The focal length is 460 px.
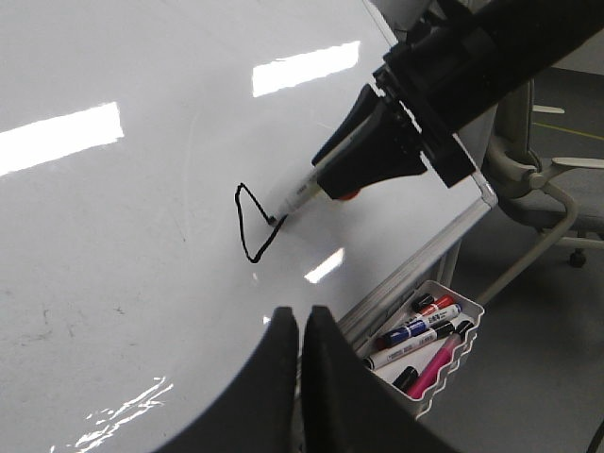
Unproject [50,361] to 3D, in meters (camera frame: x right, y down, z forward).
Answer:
(-0.123, 0.076, 0.230)

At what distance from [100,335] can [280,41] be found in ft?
1.00

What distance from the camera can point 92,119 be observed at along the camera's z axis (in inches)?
11.41

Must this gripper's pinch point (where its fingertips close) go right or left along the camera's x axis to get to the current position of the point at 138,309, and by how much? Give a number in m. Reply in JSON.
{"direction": "left", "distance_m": 0.092}

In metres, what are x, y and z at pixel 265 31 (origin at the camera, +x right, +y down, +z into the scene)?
(-0.034, -0.161, 0.427)

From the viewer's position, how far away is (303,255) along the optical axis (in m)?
0.36

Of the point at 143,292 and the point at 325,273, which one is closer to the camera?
the point at 143,292

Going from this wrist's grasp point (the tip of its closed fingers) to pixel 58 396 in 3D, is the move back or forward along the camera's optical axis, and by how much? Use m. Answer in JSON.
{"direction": "forward", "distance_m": 0.110}

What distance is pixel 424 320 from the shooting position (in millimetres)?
595

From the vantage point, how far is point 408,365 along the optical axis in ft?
1.80

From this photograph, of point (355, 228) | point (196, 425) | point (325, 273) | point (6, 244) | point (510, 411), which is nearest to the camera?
point (196, 425)

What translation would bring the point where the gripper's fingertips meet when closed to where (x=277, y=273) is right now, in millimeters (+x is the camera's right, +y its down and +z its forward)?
(-17, 14, 219)

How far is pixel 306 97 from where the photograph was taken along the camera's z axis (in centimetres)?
42.9

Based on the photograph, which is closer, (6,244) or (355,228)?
(6,244)

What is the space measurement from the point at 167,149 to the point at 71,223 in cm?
8.1

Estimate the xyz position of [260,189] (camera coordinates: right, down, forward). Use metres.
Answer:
(-0.031, -0.014, 0.351)

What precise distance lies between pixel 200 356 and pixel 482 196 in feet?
1.38

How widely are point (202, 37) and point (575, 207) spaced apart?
139.5cm

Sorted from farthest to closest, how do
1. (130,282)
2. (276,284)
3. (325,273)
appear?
(325,273)
(276,284)
(130,282)

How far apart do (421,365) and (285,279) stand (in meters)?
0.29

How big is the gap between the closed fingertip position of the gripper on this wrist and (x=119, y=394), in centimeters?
17.0

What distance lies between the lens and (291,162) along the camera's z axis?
1.254 feet

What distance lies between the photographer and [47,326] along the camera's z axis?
0.23m

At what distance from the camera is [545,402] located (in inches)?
55.88

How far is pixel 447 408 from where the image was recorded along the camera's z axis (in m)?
1.38

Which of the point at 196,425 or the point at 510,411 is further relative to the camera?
the point at 510,411

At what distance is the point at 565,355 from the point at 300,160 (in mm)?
1587
